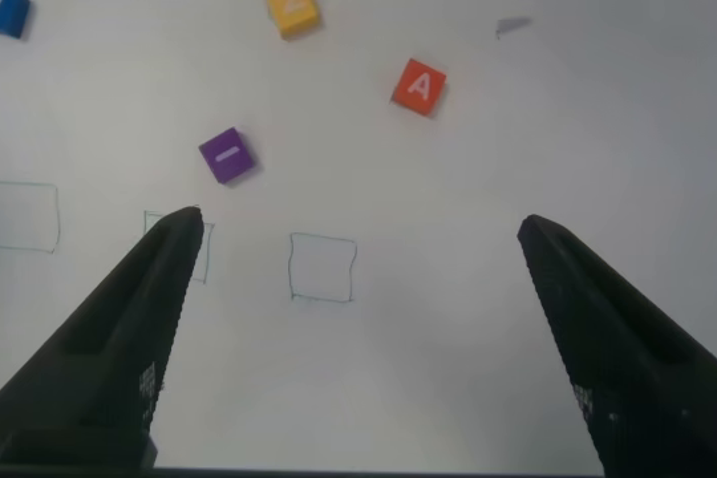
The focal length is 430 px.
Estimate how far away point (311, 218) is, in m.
0.33
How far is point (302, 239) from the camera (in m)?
0.33
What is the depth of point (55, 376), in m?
0.07
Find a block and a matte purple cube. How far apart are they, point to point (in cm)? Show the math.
Block: pixel (417, 93), depth ~ 31.0 cm
Matte purple cube: pixel (226, 153), depth ~ 30.6 cm
Offset across the image ~ 14.3 cm
Depth offset = 31.0 - 30.6 = 0.4 cm
Straight-line distance = sqrt(offset across the image**2 + depth offset**2) = sqrt(14.3**2 + 0.4**2) = 14.3 cm
